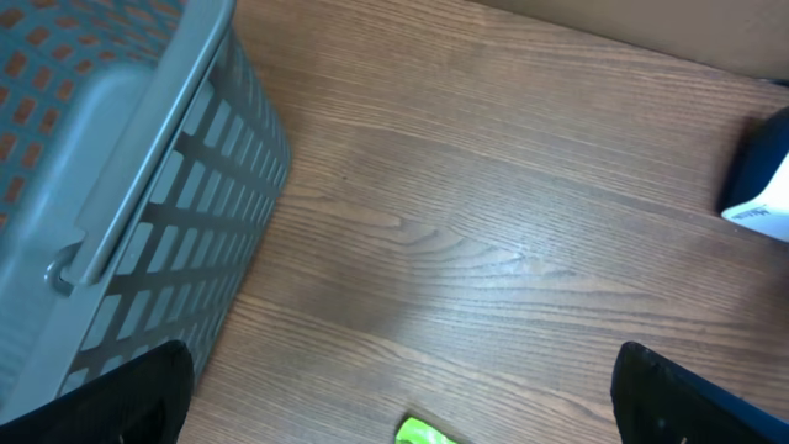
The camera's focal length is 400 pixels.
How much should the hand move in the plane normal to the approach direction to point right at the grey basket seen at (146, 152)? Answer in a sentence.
In the tool frame, pointing the fingers straight at the grey basket seen at (146, 152) calls for a shift of 94 millimeters to the left and 30 millimeters up.
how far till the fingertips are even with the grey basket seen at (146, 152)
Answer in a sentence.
That'd be 76 millimeters.
